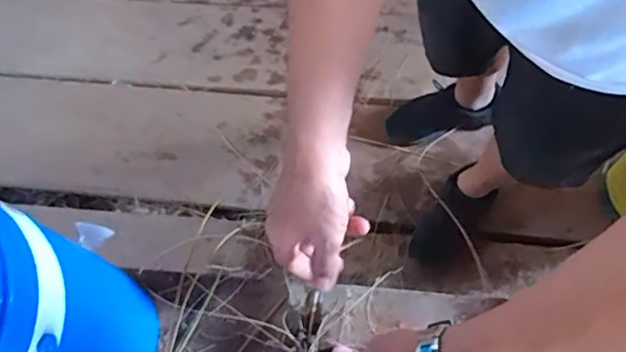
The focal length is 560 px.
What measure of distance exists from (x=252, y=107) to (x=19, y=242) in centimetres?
105.9

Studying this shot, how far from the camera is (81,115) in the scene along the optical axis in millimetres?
1417

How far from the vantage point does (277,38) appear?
4.660ft

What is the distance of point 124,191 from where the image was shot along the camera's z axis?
1340mm

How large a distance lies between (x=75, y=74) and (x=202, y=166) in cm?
44.0

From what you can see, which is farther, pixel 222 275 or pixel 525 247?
pixel 525 247

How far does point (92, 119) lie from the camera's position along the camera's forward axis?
4.611ft

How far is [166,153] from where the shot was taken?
135.7 cm

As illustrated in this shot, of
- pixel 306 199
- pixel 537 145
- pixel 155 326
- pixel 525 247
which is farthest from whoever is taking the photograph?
pixel 525 247

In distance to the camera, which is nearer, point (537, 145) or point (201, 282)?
point (201, 282)

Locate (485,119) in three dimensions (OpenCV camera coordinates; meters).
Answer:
(0.399, -0.128, 1.285)

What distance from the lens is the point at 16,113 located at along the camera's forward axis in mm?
1458

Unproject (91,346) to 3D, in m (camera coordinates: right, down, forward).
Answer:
(-0.210, 0.163, 0.528)

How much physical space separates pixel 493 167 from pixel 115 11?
1.080m

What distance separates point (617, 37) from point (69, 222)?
50.43 inches

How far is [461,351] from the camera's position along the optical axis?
371 mm

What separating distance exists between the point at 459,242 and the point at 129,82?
2.976 feet

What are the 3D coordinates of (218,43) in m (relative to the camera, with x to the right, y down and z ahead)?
(-0.239, -0.336, 1.440)

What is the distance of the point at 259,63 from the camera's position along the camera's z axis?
4.619 feet

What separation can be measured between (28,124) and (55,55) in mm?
199

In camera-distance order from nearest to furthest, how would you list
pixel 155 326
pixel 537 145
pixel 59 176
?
1. pixel 155 326
2. pixel 537 145
3. pixel 59 176

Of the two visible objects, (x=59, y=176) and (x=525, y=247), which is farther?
(x=59, y=176)

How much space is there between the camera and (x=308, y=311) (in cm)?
52.1
